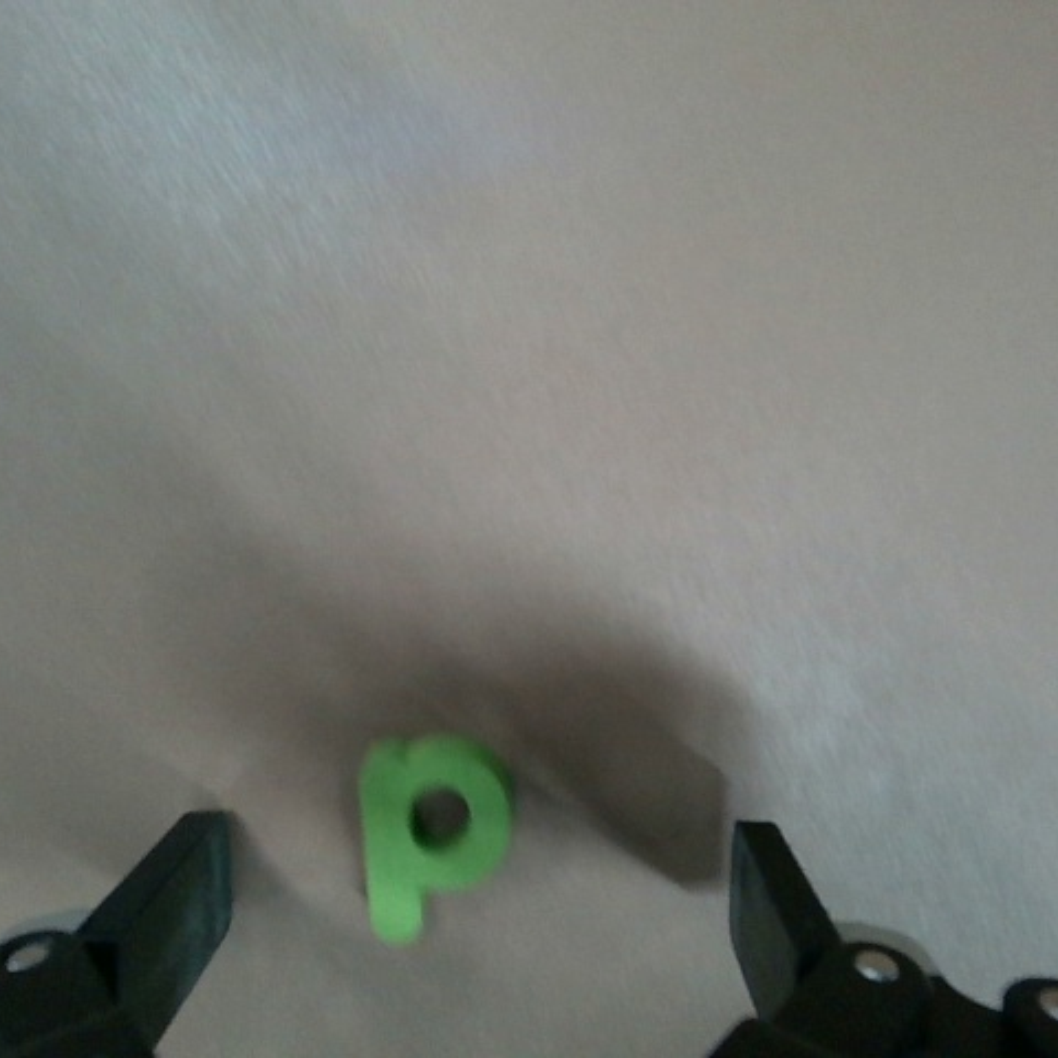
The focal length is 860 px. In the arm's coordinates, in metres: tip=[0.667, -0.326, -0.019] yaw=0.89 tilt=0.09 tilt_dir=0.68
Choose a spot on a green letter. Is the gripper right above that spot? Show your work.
Green letter: at (437, 827)
Where the gripper would land: (482, 861)
Gap right in the picture ≈ -0.007 m
Gap up in the picture ≈ 0.012 m
Picture right, in the arm's axes = (cos(yaw), sin(yaw)) = (cos(0.89), sin(0.89)) = (0.629, 0.777)
Picture up, in the arm's axes = (-sin(yaw), cos(yaw)) = (-0.777, 0.629)
Move = gap right × picture right + gap up × picture up = -0.007 × (0.629, 0.777) + 0.012 × (-0.777, 0.629) = (-0.014, 0.002) m
Target = tip + move = (0.667, -0.326) + (-0.014, 0.002) = (0.653, -0.324) m
Length of the move = √((-0.014)² + 0.002²) = 0.014 m
Lined up (within 0.02 m)? 0.014 < 0.02, so yes
